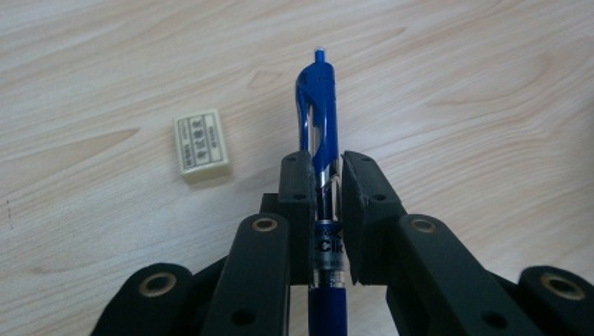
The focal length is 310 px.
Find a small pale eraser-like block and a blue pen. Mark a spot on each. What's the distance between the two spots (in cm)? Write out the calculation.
Small pale eraser-like block: at (203, 156), depth ≈ 13.9 cm
Blue pen: at (314, 87), depth ≈ 12.5 cm
Difference across the image ≈ 5.7 cm
Depth difference = 13.9 - 12.5 = 1.4 cm
Straight-line distance = √(difference across the image² + depth difference²) = √(5.7² + 1.4²) = 5.9 cm
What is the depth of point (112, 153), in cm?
15.2
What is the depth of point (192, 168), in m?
0.14
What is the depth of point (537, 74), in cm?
18.9
